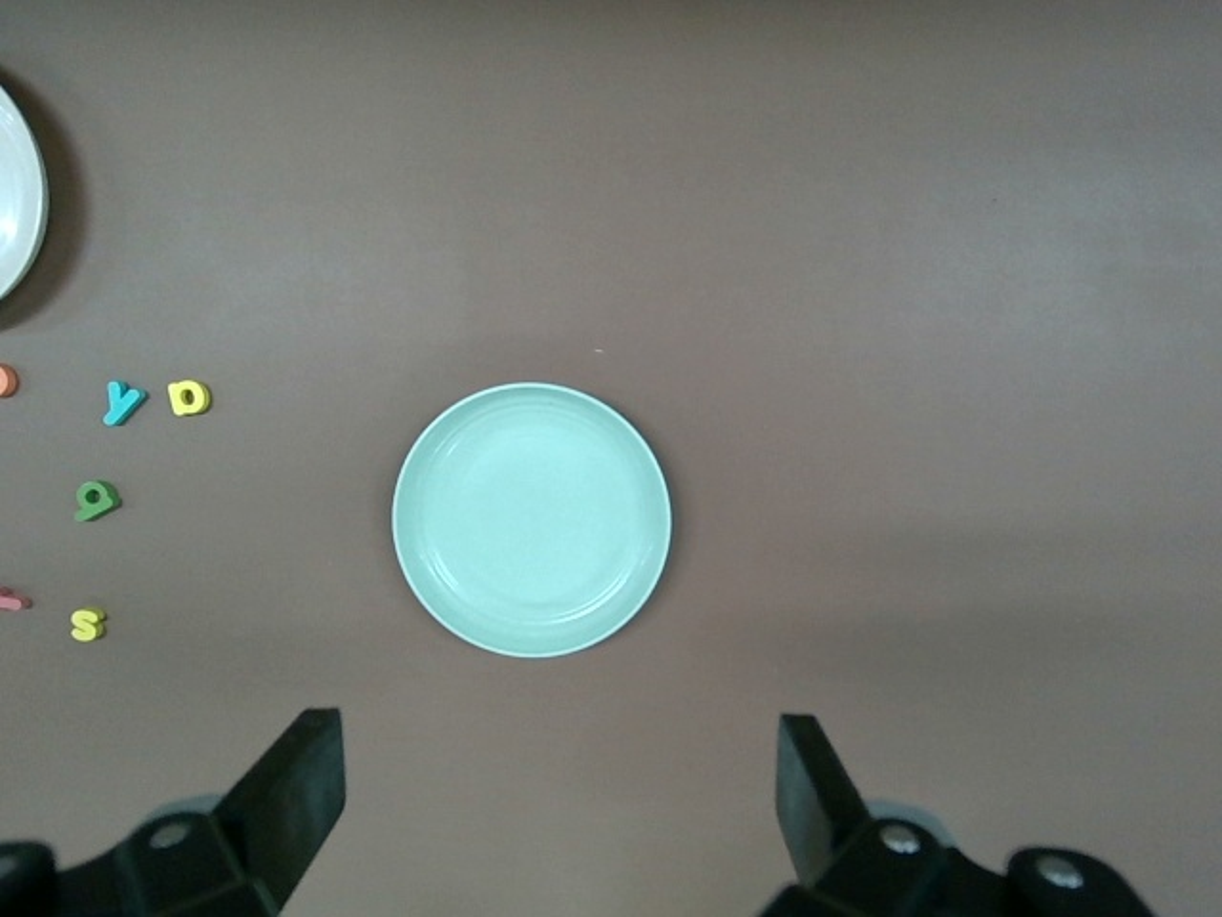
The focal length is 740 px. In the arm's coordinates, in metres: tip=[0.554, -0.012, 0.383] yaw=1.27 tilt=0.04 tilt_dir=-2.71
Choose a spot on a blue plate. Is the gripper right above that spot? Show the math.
Blue plate: at (531, 505)
Going straight down, the gripper lands at: (610, 498)
Offset right in the picture ~ -0.057 m
Offset up in the picture ~ -0.004 m
Picture right, in the arm's axes = (cos(yaw), sin(yaw)) = (cos(1.27), sin(1.27)) = (0.296, 0.955)
Picture up, in the arm's axes = (-sin(yaw), cos(yaw)) = (-0.955, 0.296)
Move = offset right * picture right + offset up * picture up = -0.057 * (0.296, 0.955) + (-0.004) * (-0.955, 0.296) = (-0.013, -0.056) m
Target = tip + move = (0.554, -0.012) + (-0.013, -0.056) = (0.541, -0.068) m
Distance to move = sqrt((-0.013)**2 + (-0.056)**2) = 0.057 m
Lined up (within 0.02 m)? 0.057 >= 0.02, so no
